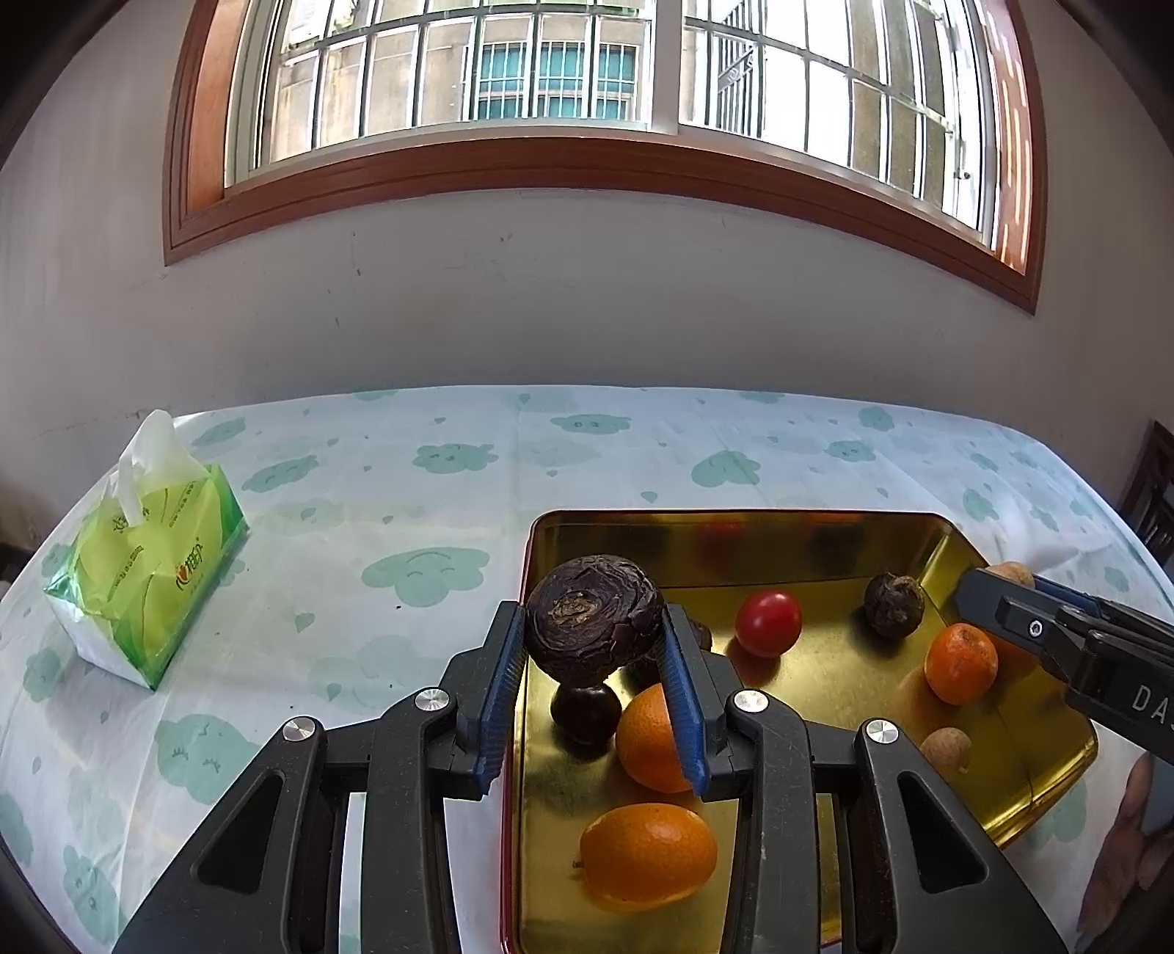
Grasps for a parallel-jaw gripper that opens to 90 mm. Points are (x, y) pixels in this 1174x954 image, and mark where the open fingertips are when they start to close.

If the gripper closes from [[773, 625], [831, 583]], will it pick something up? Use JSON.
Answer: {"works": false, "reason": "finger_hits_object"}

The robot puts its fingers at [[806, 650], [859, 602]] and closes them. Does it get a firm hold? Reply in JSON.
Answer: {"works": false, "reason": "finger_hits_object"}

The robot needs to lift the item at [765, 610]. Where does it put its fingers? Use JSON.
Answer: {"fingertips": [[706, 611], [819, 666]]}

